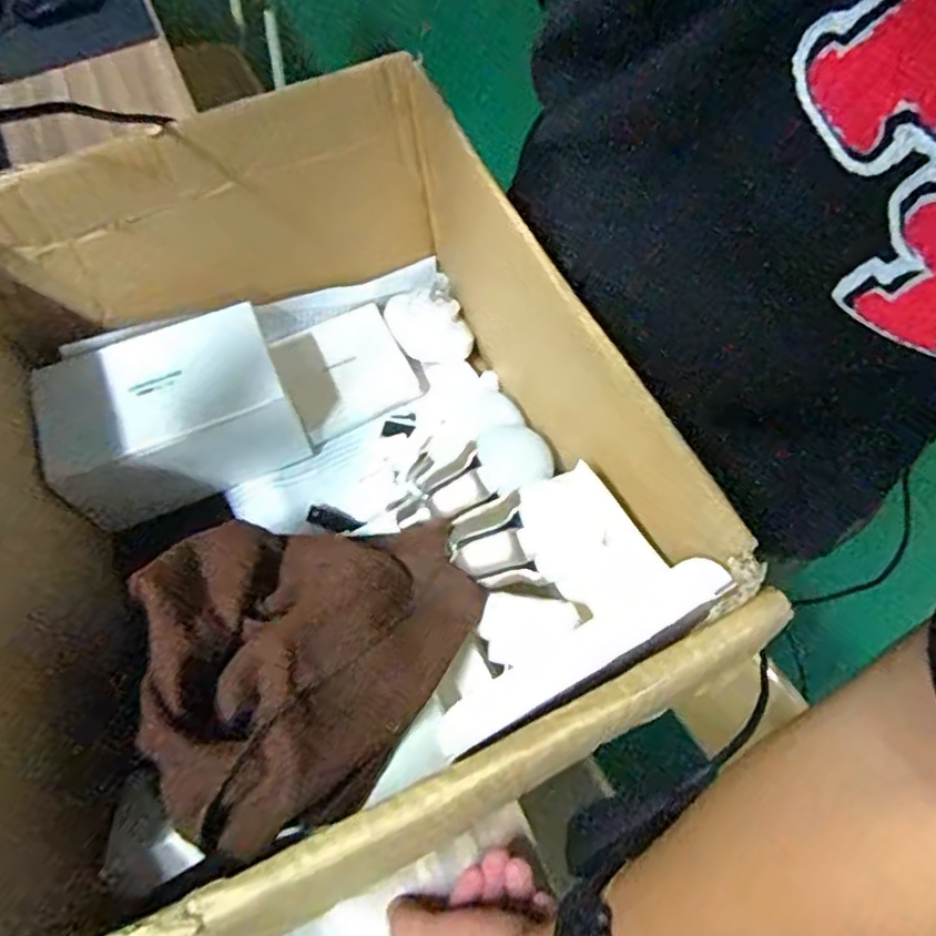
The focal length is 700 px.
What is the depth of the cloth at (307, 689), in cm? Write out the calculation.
Edge pixels: (131, 594), (486, 594)
Physical size ≈ 18.6 cm
Size in pixels = 486 − 131 = 355 px
Depth = focal length × physical size / size in pixels = 700 × 18.6 / 355 = 36.7 cm
